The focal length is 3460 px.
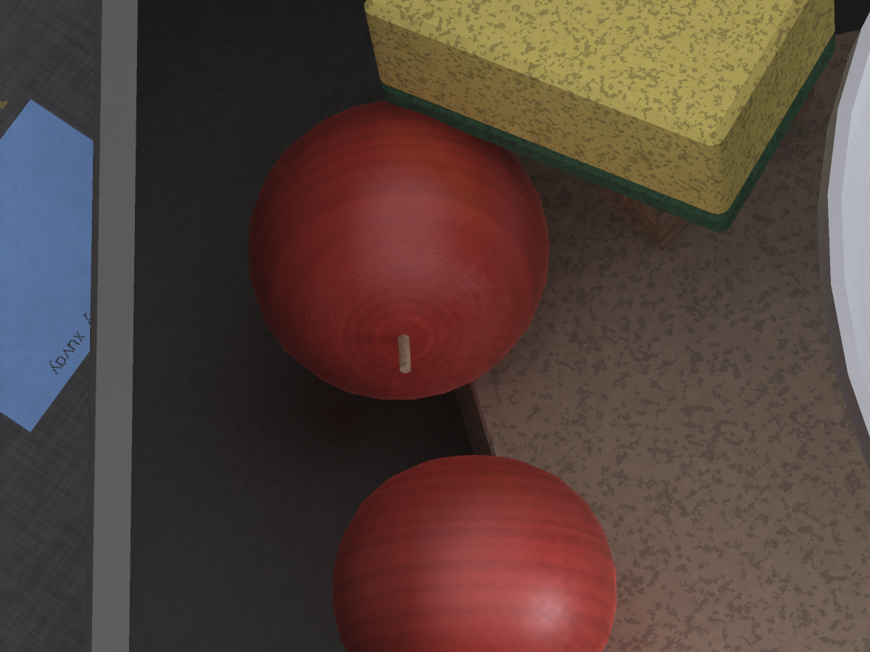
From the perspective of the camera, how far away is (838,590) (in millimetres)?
769

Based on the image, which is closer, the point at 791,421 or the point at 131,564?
the point at 791,421

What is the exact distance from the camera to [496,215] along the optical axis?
763 mm

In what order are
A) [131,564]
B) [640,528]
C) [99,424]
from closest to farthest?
[99,424] → [640,528] → [131,564]

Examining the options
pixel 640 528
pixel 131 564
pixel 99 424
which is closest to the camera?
pixel 99 424

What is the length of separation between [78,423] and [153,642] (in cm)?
5.9

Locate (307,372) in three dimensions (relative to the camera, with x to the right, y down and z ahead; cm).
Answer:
(-3.2, 1.2, 86.3)

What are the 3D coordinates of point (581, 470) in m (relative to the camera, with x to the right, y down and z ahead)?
(0.033, 0.033, 0.789)

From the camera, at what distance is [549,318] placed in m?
0.811

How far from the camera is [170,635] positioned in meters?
0.841

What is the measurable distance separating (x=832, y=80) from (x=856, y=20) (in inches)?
2.60

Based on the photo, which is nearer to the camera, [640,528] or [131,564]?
[640,528]

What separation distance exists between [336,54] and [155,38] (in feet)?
0.152

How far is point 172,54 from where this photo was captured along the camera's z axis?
0.882 meters

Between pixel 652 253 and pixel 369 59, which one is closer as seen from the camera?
pixel 652 253

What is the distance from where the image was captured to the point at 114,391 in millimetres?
633

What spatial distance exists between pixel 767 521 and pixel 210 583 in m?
0.147

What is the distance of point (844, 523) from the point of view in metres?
0.778

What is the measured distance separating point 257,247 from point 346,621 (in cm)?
9.3

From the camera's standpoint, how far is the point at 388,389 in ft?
2.551

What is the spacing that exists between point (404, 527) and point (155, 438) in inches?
5.74

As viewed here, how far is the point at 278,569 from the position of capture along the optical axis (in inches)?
33.40

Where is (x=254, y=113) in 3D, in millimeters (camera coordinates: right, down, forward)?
(-46, -54, 880)
